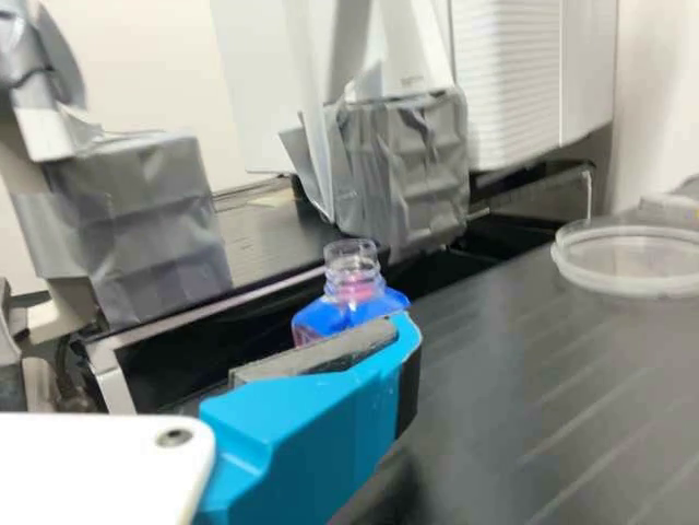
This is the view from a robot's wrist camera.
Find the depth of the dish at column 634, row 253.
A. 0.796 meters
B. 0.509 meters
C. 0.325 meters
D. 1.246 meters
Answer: C
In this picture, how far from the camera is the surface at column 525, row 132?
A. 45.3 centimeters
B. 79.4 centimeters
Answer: A
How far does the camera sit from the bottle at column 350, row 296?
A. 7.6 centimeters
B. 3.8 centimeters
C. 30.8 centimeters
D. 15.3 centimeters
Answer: C
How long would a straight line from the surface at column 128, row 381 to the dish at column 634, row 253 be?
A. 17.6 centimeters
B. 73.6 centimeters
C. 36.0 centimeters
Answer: C
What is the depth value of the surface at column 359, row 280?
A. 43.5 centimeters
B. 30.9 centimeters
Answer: B
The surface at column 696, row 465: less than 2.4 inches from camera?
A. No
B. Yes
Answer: A
